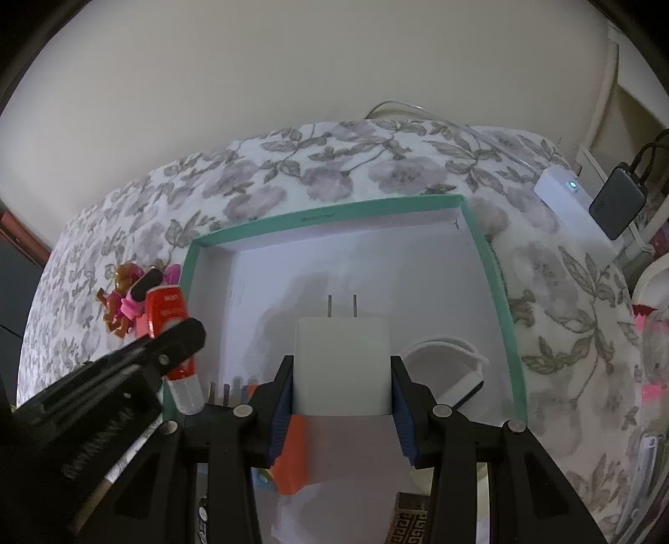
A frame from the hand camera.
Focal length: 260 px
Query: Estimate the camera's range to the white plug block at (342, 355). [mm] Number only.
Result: 102
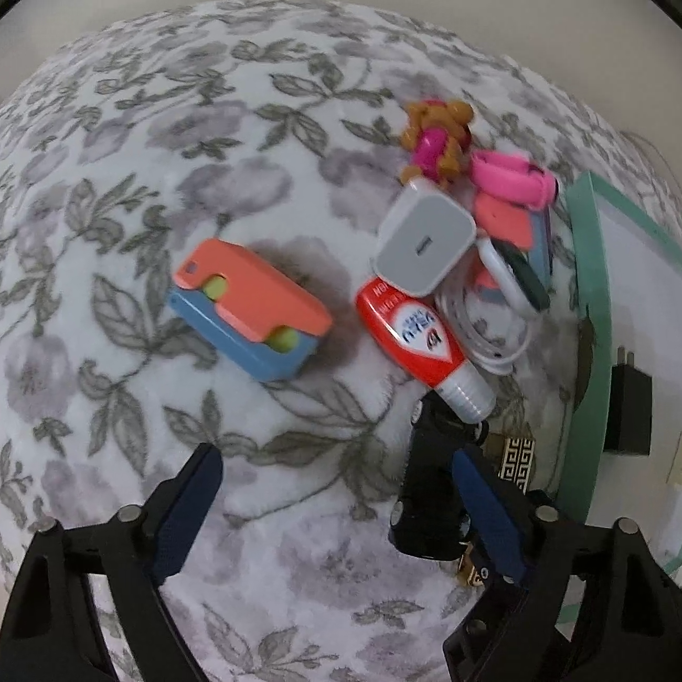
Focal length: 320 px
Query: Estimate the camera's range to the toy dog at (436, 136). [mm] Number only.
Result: 127
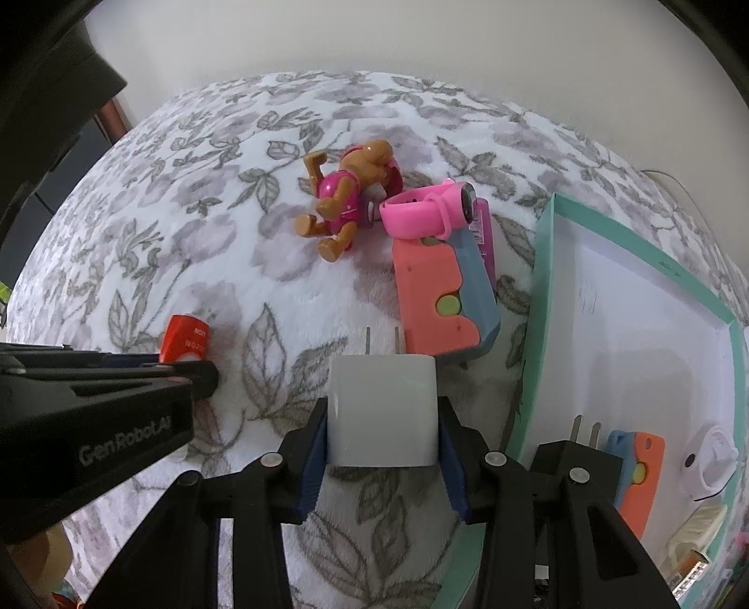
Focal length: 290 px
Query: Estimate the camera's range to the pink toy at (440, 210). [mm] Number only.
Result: 111
